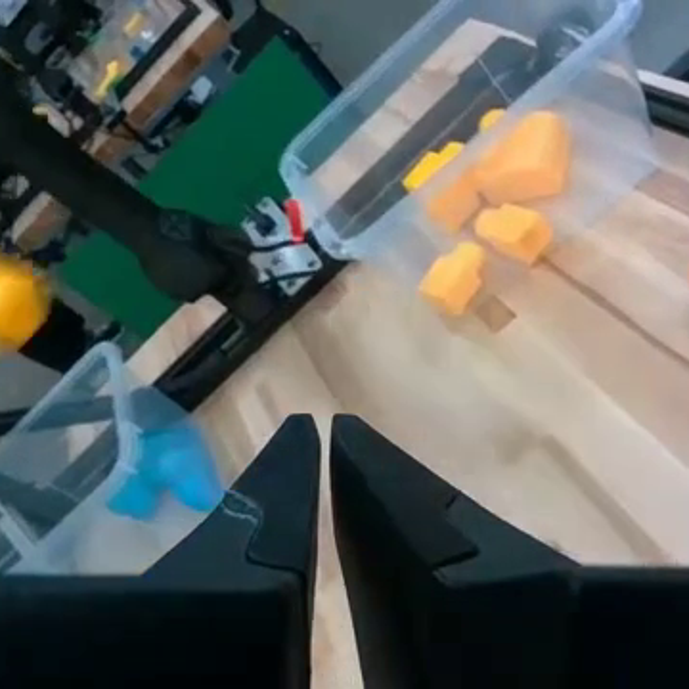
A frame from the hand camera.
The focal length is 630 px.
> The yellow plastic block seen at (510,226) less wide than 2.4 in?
yes
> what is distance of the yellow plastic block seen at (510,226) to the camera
The depth is 48.3 cm.
